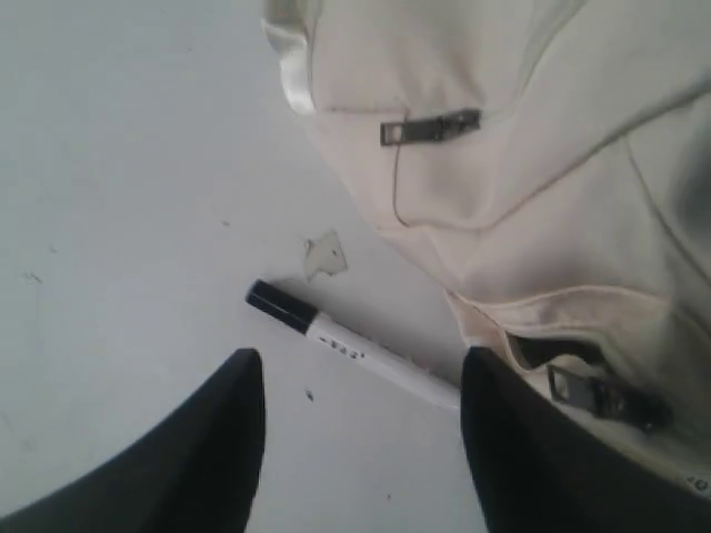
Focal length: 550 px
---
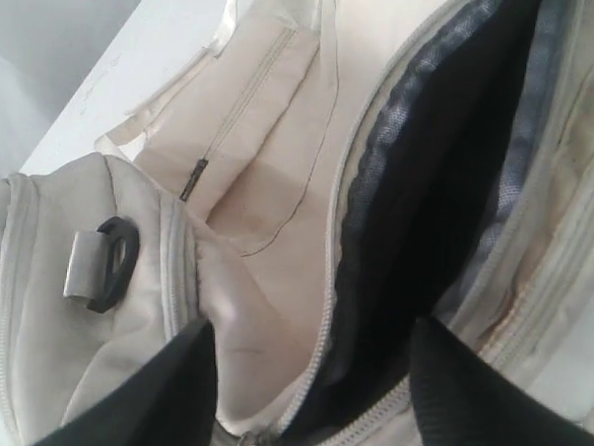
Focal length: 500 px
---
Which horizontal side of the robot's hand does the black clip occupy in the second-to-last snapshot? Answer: right
